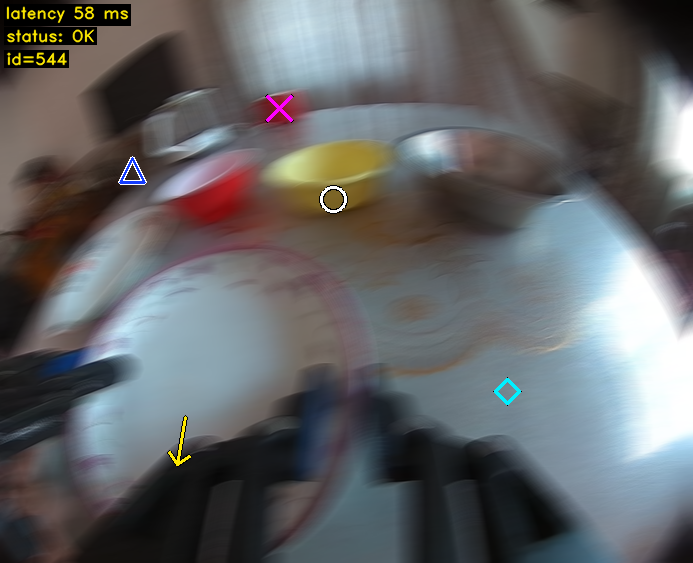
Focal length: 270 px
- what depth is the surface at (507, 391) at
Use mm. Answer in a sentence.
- The surface at (507, 391) is at a depth of 118 mm.
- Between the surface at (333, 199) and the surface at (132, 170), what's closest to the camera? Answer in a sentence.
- Looking at the surface at (333, 199) and the surface at (132, 170), the camera sits closer to the surface at (333, 199).
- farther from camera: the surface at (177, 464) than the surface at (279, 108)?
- no
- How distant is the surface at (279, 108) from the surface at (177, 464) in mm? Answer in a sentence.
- The Euclidean distance from the surface at (177, 464) to the surface at (279, 108) measures 702 mm.
